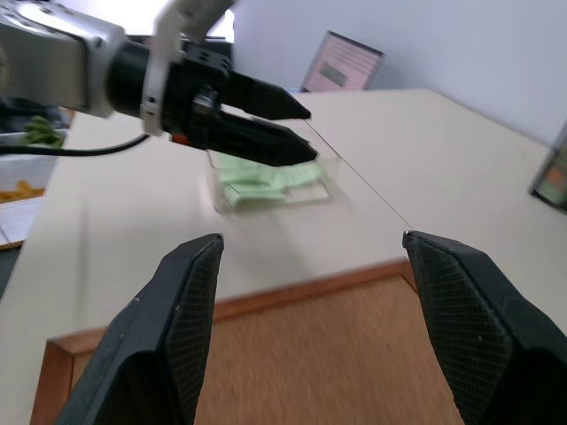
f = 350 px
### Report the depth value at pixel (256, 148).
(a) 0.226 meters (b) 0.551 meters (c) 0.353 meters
(a)

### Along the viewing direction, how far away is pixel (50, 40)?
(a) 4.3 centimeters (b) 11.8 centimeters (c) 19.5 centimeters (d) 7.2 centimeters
(c)

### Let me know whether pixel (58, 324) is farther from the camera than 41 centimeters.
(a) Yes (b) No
(b)

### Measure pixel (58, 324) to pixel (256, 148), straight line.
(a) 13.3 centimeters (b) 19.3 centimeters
(b)

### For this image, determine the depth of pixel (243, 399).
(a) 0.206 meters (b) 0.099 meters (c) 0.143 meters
(a)

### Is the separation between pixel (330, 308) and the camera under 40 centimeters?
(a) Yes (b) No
(a)

